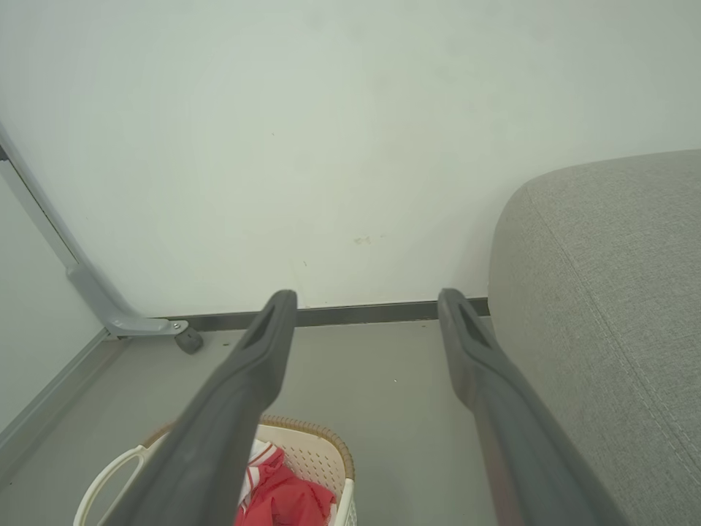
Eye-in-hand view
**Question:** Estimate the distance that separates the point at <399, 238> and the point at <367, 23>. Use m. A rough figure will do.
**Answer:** 0.32 m.

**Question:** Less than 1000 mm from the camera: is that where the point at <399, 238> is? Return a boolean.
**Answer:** True

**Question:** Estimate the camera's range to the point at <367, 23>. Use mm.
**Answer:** 484 mm.

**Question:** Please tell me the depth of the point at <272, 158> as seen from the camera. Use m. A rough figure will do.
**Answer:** 0.61 m.

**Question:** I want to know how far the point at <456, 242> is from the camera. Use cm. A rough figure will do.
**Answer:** 62 cm.

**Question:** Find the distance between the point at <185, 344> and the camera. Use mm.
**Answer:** 783 mm.

